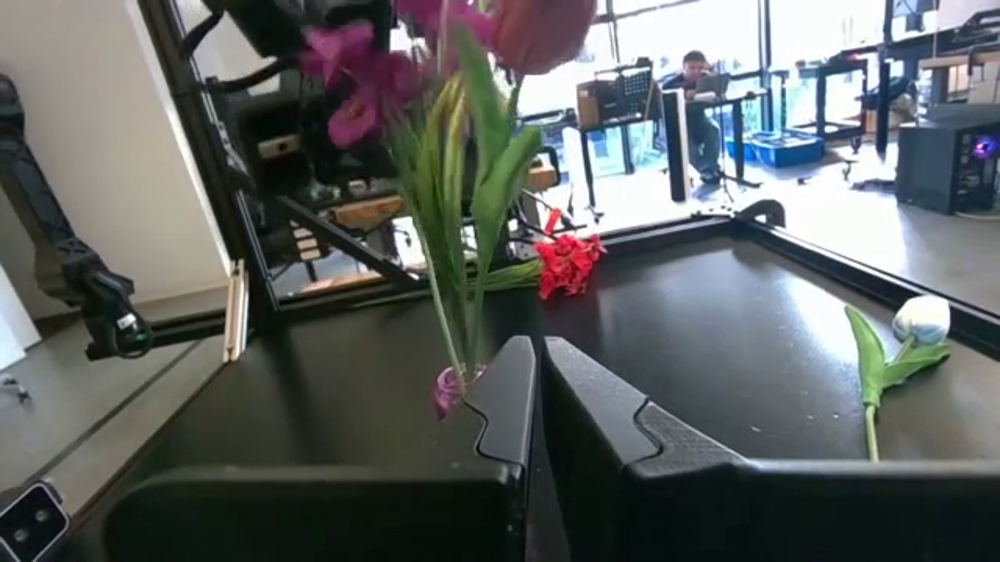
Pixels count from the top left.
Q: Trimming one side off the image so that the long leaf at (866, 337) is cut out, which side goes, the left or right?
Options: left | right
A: right
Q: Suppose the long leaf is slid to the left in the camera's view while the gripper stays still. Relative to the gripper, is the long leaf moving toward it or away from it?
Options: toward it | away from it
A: toward it
